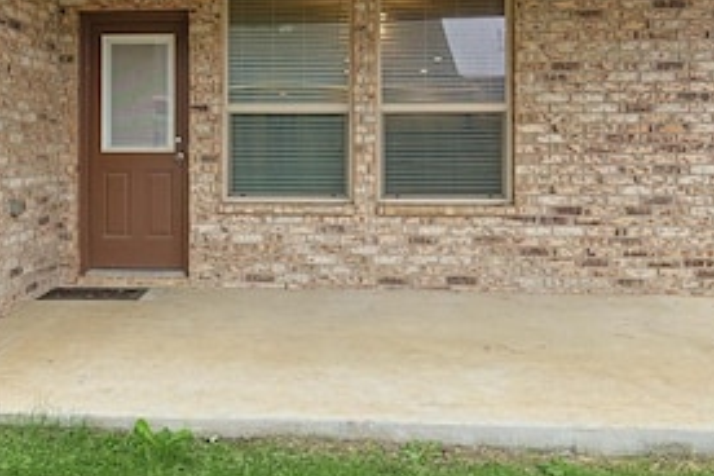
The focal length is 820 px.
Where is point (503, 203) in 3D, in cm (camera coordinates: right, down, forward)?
(101, -27, 595)

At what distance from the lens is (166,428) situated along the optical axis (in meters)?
3.29

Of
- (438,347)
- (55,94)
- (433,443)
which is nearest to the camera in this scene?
(433,443)

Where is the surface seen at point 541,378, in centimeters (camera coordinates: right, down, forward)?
(82, 62, 392)

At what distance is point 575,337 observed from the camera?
4.71 m

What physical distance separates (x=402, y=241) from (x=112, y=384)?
274cm

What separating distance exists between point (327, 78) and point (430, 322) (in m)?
2.02

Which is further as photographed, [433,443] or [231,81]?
[231,81]

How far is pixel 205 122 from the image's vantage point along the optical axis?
588cm

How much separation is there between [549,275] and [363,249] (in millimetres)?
1301

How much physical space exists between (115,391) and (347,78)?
3132mm

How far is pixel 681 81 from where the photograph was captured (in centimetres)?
585

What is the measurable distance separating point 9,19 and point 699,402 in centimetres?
429

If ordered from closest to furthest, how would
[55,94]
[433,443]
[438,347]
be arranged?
[433,443] → [438,347] → [55,94]

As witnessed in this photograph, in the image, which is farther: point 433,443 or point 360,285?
point 360,285

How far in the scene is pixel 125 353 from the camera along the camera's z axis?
4170mm

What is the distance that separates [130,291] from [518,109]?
3.00 m

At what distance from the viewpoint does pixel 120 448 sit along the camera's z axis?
3077 millimetres

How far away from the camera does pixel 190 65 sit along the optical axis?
19.1 feet

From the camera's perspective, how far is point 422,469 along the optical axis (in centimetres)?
307

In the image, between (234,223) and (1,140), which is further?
(234,223)

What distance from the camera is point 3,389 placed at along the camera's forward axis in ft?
11.7

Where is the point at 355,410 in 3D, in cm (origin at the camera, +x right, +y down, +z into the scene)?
(-2, 68, 345)
